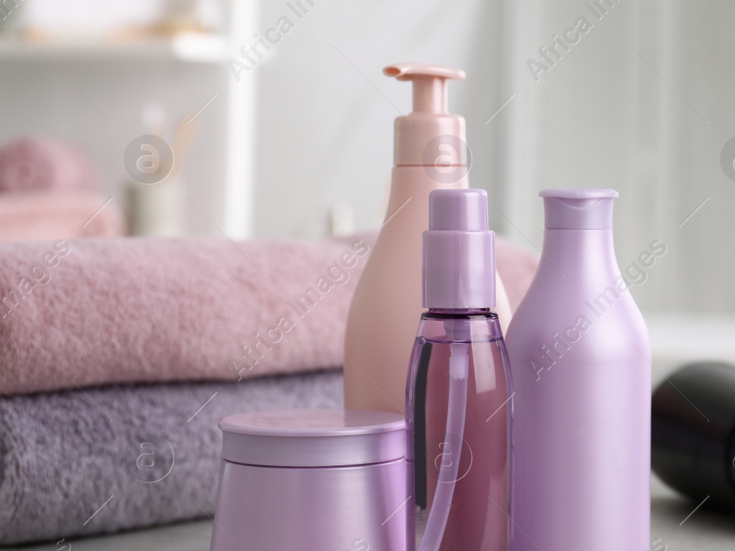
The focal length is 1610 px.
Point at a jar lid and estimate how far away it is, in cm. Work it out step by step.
Pixel: (313, 438)
Edges: (224, 438), (403, 438)
Span in the image = 403 - 224 = 179 px
Actual span ≈ 7.2 cm
Depth = focal length · actual span / span in the image = 1610 · 7.2 / 179 = 64.8 cm
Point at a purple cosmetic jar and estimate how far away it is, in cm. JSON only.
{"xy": [310, 519], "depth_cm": 64.2}
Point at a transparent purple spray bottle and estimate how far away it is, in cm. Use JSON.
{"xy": [459, 432], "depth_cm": 65.0}
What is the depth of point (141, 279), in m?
0.801
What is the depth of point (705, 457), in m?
0.846
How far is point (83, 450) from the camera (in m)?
0.776
